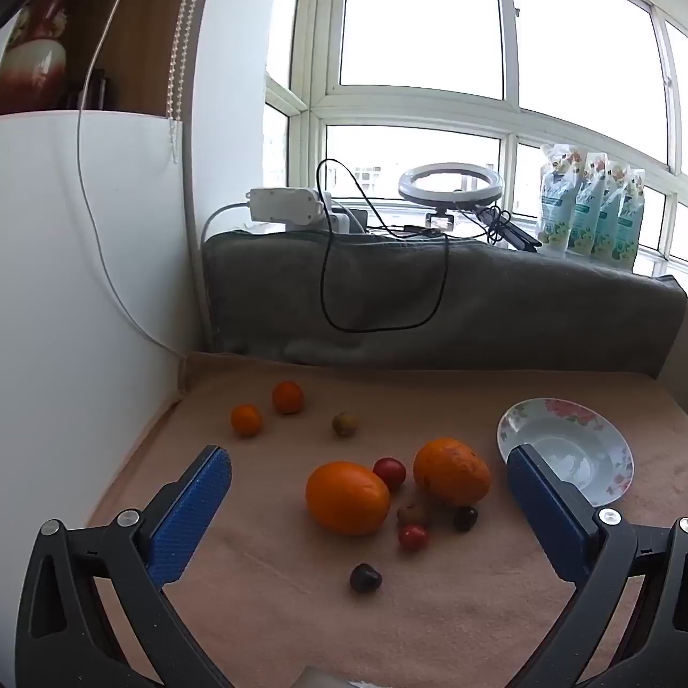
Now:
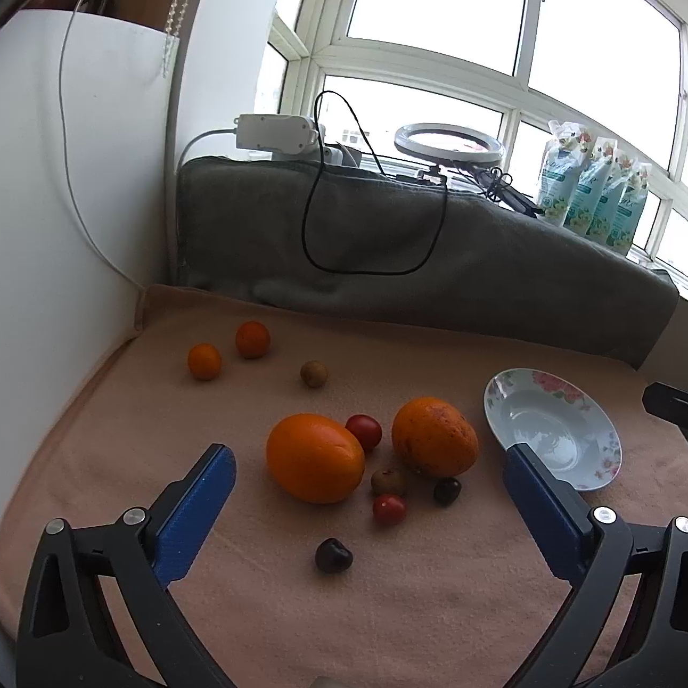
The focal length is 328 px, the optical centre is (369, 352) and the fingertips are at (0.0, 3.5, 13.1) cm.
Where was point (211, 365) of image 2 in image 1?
[252, 423]
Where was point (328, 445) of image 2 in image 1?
[357, 487]
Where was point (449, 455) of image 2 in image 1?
[462, 487]
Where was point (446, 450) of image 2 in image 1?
[460, 483]
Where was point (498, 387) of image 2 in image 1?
[510, 421]
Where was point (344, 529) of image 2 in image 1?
[375, 556]
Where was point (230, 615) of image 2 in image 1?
[279, 630]
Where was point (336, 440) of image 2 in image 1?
[364, 482]
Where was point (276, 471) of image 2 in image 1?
[315, 510]
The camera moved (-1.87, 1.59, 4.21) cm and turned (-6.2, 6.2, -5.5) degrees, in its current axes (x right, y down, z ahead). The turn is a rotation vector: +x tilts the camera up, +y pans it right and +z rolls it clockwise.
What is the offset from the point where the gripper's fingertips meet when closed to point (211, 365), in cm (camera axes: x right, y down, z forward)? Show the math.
Same point in image 1: (252, 423)
Lens distortion: too large to triangulate
Depth ~ 30.7 cm
Right of the camera ~ -16.2 cm
Down from the camera ~ 1.3 cm
Offset = (right, down, depth) - fingertips = (-16.2, 1.3, 30.7) - (0.0, 3.5, 13.1) = (-16.2, -2.2, 17.6) cm
Would the fingertips close on that exact spot? no
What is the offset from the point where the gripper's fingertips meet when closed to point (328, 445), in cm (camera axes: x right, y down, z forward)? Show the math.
Same point in image 1: (357, 487)
Lens distortion: small
Without the rotation = (357, 487) rotated by (6.2, -6.2, 5.5) degrees = (311, 445)
Shift in x = 311 - 328 = -17 px
Pixels from centre = 311 - 369 = -58 px
Depth = (focal length * move right - pixels from centre * move ahead) / shift = (328 * (-1.87) - (-58) * 4.21) / (-17) = (-613.36 - (-244.18)) / (-17) = -369.18 / (-17) = 21.7 cm
Right of the camera ~ -2.8 cm
Down from the camera ~ 6.4 cm
Offset = (right, down, depth) - fingertips = (-2.8, 6.4, 21.7) - (0.0, 3.5, 13.1) = (-2.8, 2.9, 8.6) cm
Would the fingertips close on that exact spot? no
